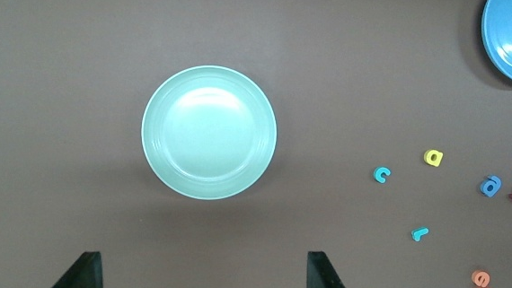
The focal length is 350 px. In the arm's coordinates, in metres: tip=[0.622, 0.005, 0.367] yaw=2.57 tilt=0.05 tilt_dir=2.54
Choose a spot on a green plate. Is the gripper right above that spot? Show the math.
Green plate: pixel (209, 133)
Where the gripper would land: (209, 147)
Offset right in the image ~ 0.002 m
Offset up in the image ~ 0.021 m
Image right, in the arm's axes = (cos(yaw), sin(yaw)) = (cos(2.57), sin(2.57)) = (-0.841, 0.541)
Image up, in the arm's axes = (-sin(yaw), cos(yaw)) = (-0.541, -0.841)
Move = offset right * image right + offset up * image up = 0.002 * (-0.841, 0.541) + 0.021 * (-0.541, -0.841) = (-0.013, -0.017) m
New position = tip + move = (0.622, 0.005) + (-0.013, -0.017) = (0.609, -0.012) m
Length of the move = sqrt((-0.013)**2 + (-0.017)**2) = 0.021 m
Lined up (within 0.02 m)? 0.021 >= 0.02, so no
